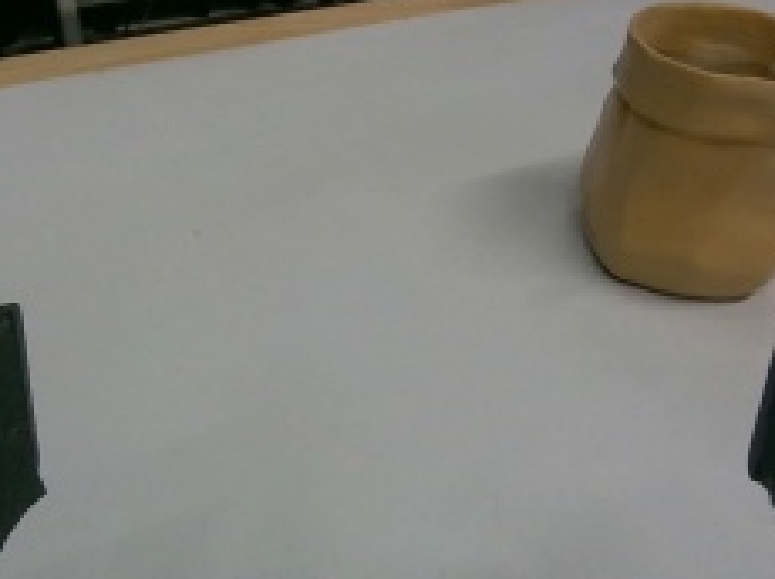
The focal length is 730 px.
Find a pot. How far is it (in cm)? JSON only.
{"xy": [702, 156], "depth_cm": 22.8}
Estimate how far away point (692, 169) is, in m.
0.231
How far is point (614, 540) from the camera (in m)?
0.187
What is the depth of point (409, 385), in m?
0.228
